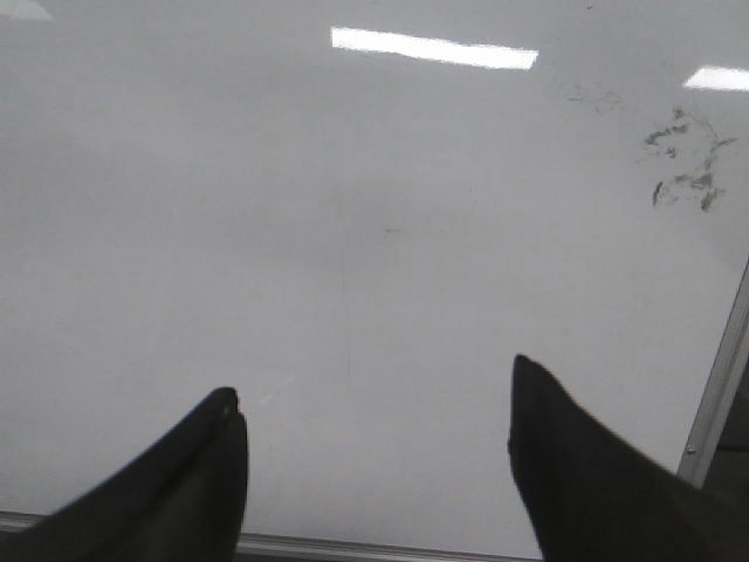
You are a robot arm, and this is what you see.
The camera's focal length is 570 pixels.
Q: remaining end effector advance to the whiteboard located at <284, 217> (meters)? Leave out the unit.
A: 0.243
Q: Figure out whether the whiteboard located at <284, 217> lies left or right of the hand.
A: left
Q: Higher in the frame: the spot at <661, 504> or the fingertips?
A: the fingertips
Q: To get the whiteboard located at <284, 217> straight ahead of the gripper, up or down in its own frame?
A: down
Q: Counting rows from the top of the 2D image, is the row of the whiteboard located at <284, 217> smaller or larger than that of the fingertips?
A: smaller
